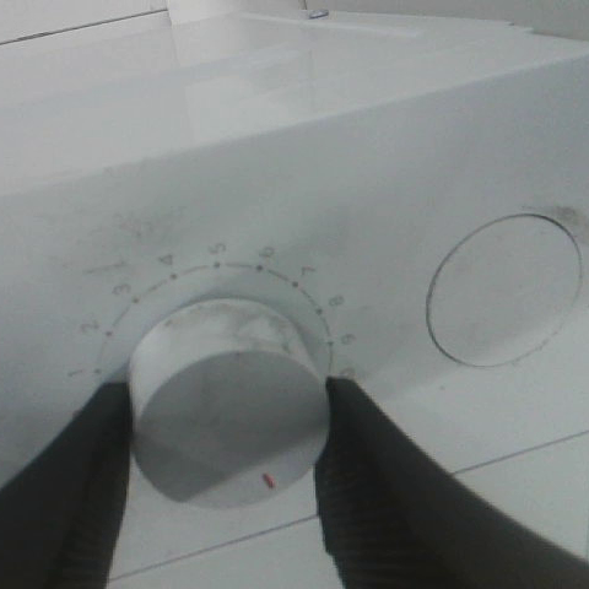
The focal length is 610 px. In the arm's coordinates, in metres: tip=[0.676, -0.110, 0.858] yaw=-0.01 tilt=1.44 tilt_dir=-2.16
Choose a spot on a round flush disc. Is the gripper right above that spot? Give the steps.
Round flush disc: pixel (504, 288)
Spot straight below the gripper: (221, 430)
Gap right in the picture ≈ -0.014 m (measured parallel to the ground, though from here the point appears right of the landing spot)
Gap up in the picture ≈ -0.001 m
Picture right, in the arm's axes = (cos(yaw), sin(yaw)) = (cos(-0.01), sin(-0.01)) = (1.000, -0.010)
Picture up, in the arm's axes = (-sin(yaw), cos(yaw)) = (0.010, 1.000)
Move = gap right × picture right + gap up × picture up = -0.014 × (1.000, -0.010) + (-0.001) × (0.010, 1.000) = (-0.014, -0.001) m
Goal = tip + move = (0.676, -0.110) + (-0.014, -0.001) = (0.662, -0.111) m
Length of the move = √((-0.014)² + (-0.001)²) = 0.014 m
Lined up (within 0.02 m)? 0.014 < 0.02, so yes
